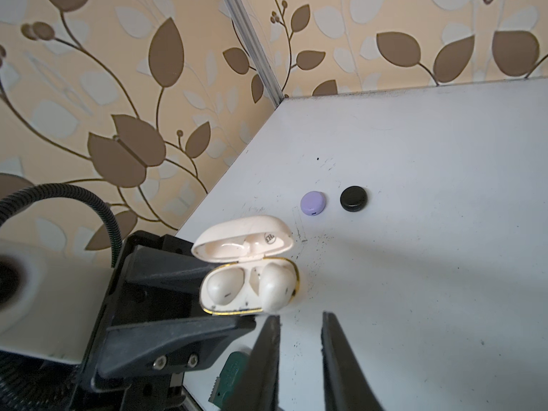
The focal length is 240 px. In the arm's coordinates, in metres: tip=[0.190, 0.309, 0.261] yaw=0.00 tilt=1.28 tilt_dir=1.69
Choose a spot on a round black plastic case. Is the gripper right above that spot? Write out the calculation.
Round black plastic case: at (354, 199)
Where the gripper would land: (386, 405)
Error right in the image ~ 0.017 m (measured in the arm's xy plane; from this camera angle, the point appears left of the landing spot)
Error up in the image ~ 0.263 m
Image right, in the arm's axes = (cos(yaw), sin(yaw)) = (cos(0.00), sin(0.00)) = (1.000, 0.000)
Image up, in the arm's axes = (-sin(yaw), cos(yaw)) = (0.000, 1.000)
Move = error right * image right + error up * image up = 0.017 * (1.000, 0.000) + 0.263 * (0.000, 1.000) = (0.017, 0.263) m
New position = tip + move = (0.190, 0.309) + (0.017, 0.263) = (0.207, 0.572) m
Length of the move = sqrt(0.017**2 + 0.263**2) = 0.264 m
Lined up (within 0.02 m)? 0.264 >= 0.02, so no
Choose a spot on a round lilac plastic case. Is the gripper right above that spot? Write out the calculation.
Round lilac plastic case: at (313, 202)
Where the gripper would land: (386, 405)
Error right in the image ~ -0.059 m
Error up in the image ~ 0.281 m
Image right, in the arm's axes = (cos(yaw), sin(yaw)) = (cos(0.00), sin(0.00)) = (1.000, 0.000)
Image up, in the arm's axes = (-sin(yaw), cos(yaw)) = (0.000, 1.000)
Move = error right * image right + error up * image up = -0.059 * (1.000, 0.000) + 0.281 * (0.000, 1.000) = (-0.059, 0.281) m
New position = tip + move = (0.190, 0.309) + (-0.059, 0.281) = (0.131, 0.590) m
Length of the move = sqrt((-0.059)**2 + 0.281**2) = 0.287 m
Lined up (within 0.02 m)? 0.287 >= 0.02, so no
